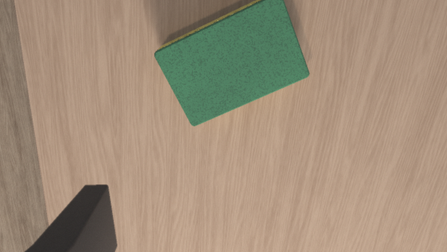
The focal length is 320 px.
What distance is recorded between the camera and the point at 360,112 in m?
0.301

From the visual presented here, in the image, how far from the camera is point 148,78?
0.285 metres

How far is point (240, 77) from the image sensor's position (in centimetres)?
25.4

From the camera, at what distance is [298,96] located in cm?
29.4

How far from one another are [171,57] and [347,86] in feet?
0.523

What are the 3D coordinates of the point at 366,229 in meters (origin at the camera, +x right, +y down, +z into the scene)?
(0.158, 0.113, 0.355)

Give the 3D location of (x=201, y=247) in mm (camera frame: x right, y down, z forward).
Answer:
(-24, 135, 360)

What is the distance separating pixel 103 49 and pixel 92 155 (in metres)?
0.104

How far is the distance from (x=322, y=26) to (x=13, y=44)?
1155 millimetres

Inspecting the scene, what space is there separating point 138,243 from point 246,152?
16.2 cm

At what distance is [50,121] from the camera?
0.979 ft

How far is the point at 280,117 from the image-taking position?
11.89 inches

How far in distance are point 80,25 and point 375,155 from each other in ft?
0.974

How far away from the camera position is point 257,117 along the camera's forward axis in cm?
30.1

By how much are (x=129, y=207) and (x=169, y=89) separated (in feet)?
0.450

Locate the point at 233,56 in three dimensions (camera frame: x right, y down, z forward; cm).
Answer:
(0.8, -5.4, 24.7)

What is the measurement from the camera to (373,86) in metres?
0.292

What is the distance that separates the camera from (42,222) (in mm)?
1373
